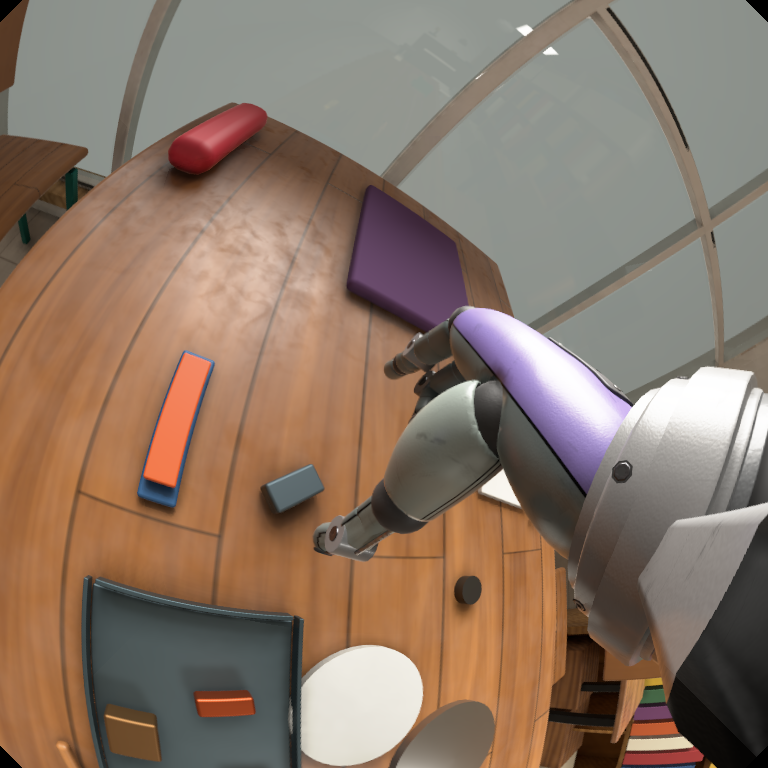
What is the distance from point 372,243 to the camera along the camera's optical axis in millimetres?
448

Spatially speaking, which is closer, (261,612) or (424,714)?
(261,612)

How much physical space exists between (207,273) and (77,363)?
0.535ft

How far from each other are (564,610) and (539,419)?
51.05 inches

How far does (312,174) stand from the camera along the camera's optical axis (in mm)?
481

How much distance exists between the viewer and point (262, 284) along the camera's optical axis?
324 millimetres

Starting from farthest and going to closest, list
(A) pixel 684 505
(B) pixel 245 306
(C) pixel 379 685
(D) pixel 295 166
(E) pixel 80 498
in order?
(D) pixel 295 166 → (B) pixel 245 306 → (C) pixel 379 685 → (E) pixel 80 498 → (A) pixel 684 505

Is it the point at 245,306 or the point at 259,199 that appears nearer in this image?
the point at 245,306

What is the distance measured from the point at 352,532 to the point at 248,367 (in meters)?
0.21

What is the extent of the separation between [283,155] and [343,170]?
14.2cm

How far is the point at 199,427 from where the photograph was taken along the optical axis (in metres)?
0.23

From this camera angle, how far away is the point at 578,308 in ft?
3.68

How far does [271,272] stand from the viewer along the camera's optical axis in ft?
1.11

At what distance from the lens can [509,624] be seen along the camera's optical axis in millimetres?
330

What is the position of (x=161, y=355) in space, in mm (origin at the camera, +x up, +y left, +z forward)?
(25, 193, 228)

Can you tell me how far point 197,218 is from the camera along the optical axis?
300mm

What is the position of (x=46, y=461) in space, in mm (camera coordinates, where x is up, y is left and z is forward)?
(-57, 250, 134)

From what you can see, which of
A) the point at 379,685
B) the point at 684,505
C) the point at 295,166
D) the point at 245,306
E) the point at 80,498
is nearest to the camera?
the point at 684,505

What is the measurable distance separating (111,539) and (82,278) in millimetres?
234

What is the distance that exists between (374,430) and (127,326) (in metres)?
0.27

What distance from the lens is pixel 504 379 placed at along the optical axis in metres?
0.08

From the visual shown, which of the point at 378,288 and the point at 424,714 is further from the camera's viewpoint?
the point at 378,288

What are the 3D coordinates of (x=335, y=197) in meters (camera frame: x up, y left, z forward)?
(0.327, 0.085, 0.488)
